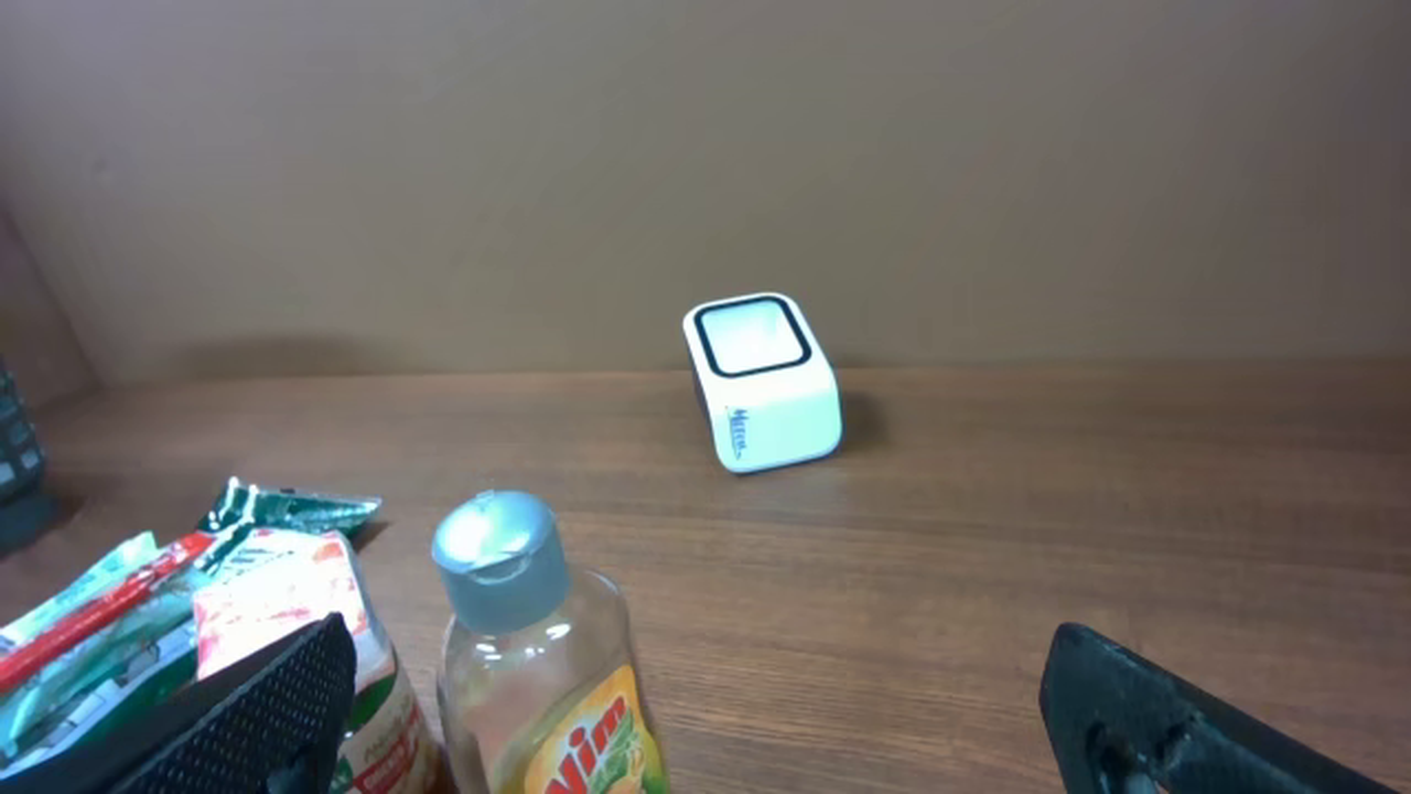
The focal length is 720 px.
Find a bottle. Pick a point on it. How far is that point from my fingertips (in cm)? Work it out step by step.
Where the fingertips would meet: at (696, 657), depth ≈ 9.5 cm
Bottle: at (545, 717), depth ≈ 18.6 cm
Ahead = object depth - fingertip depth = 18.6 - 9.5 = 9.1 cm
Right of the fingertips ≈ -4.0 cm
Down from the fingertips ≈ 4.9 cm
Distance = √(ahead² + right² + down²) = √(9.1² + (-4.0)² + 4.9²) = 11.1 cm
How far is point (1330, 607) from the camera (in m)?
0.324
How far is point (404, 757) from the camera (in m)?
0.278
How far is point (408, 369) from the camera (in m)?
0.775
